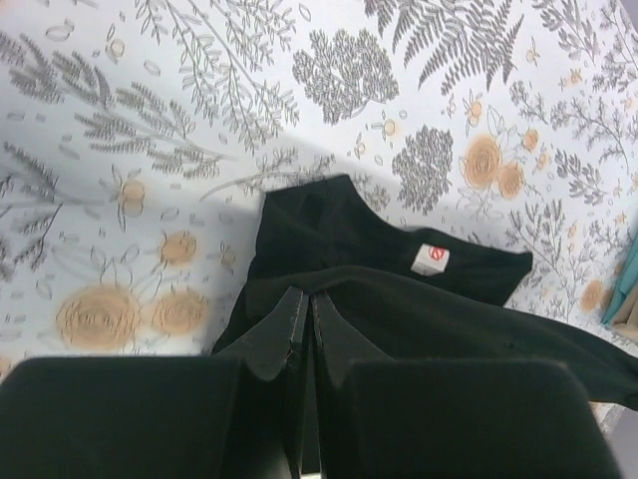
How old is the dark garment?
I can't tell its age from the photo.
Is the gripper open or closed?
The gripper looks closed, or very nearly so.
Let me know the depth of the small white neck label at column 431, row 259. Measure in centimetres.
30.3 cm
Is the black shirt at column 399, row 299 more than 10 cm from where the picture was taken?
Yes
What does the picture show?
A dark gripper is over a crumpled black garment with a small label, lying on a pale cloth printed with plants and flowers.
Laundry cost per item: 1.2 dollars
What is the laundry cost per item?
1.2 dollars
